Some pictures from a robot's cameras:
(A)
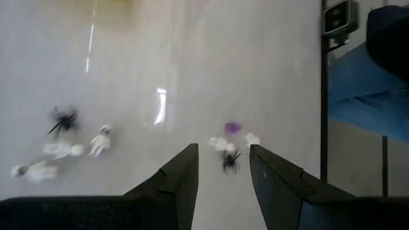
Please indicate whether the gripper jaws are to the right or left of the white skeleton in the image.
right

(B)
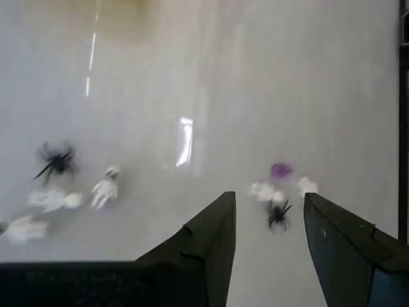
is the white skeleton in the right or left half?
left

